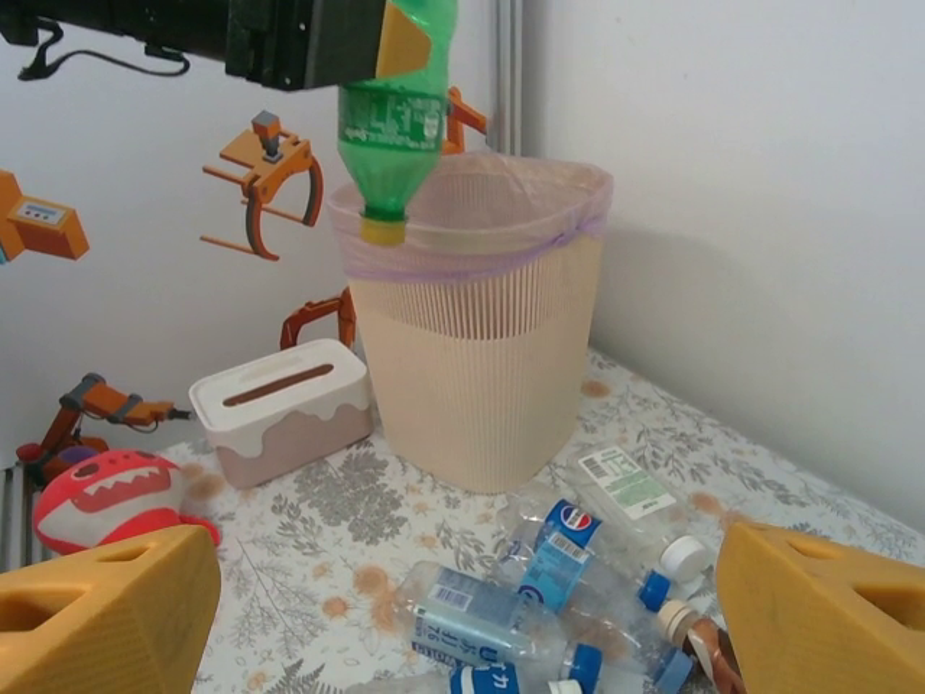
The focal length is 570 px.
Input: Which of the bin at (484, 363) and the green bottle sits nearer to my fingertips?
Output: green bottle
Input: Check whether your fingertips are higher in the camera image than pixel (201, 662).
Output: yes
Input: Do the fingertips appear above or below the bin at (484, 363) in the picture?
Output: below
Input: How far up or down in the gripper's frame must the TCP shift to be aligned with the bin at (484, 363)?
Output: 6.8 inches down
